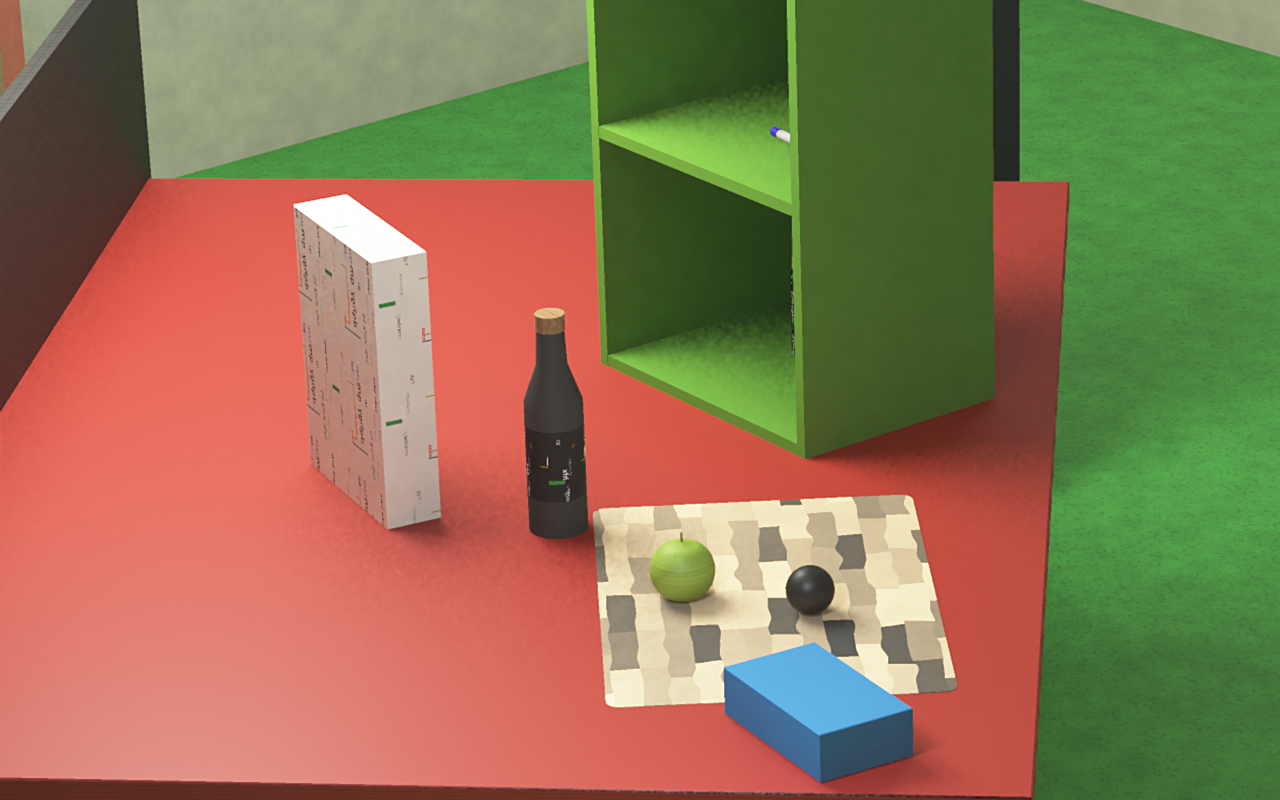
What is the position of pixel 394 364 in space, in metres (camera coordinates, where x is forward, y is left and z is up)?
(4.448, 0.245, 0.035)

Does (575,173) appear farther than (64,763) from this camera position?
Yes

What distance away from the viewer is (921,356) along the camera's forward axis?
4.699 metres

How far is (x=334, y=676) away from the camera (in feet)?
13.751

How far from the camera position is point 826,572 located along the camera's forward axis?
168.11 inches

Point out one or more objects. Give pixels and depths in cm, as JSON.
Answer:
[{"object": "bottle", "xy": [554, 436], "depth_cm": 442.9}]

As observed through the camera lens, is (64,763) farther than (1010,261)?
No

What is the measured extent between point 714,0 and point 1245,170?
2.943 m

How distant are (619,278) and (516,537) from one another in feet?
1.621

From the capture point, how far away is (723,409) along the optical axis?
474.2 cm

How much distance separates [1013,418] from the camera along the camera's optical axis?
472.5 cm

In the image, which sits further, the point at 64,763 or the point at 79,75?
the point at 79,75

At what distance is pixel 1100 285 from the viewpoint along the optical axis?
7.139 meters

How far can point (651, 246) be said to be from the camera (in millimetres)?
4893

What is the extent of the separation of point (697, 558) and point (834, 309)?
425 mm

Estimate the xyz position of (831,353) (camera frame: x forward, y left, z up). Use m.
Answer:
(4.621, -0.198, 0.048)

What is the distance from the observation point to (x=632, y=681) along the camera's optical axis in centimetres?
415.7

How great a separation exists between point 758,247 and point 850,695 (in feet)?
3.531
